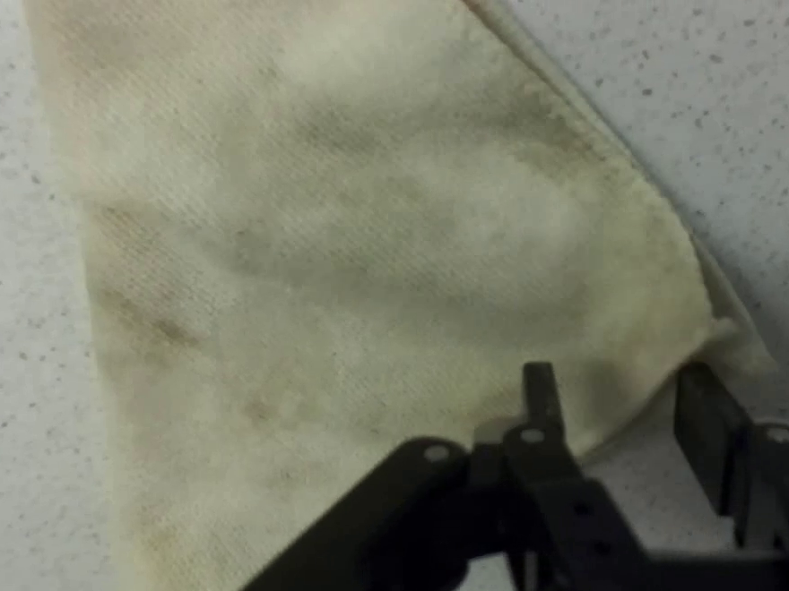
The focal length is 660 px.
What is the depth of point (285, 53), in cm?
17.1
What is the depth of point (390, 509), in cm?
10.4
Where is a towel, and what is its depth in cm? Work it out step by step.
Position in the image: (383, 226)
Endpoints: (91, 321), (688, 235)
Span in the image = sqrt((688 - 91)^2 + (321 - 235)^2) = 603 px
True span: about 17.9 cm
Depth = focal length * true span / span in the image = 660 * 17.9 / 603 = 19.6 cm
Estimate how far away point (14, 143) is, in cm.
18.8
